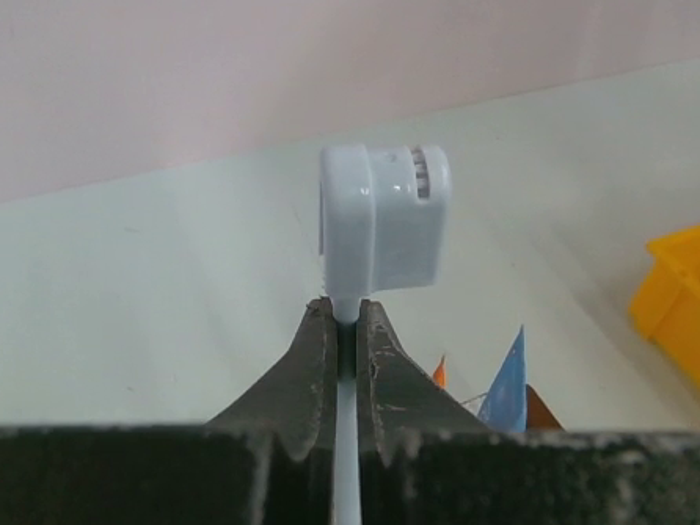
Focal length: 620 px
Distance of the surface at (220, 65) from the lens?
554 mm

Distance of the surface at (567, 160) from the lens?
647 mm

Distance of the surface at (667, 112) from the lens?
719 mm

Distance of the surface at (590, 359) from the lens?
480 mm

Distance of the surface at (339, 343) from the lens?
128 mm

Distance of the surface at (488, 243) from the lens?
560 mm

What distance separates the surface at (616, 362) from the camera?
478 mm

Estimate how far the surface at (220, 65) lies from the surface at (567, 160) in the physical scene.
370 mm

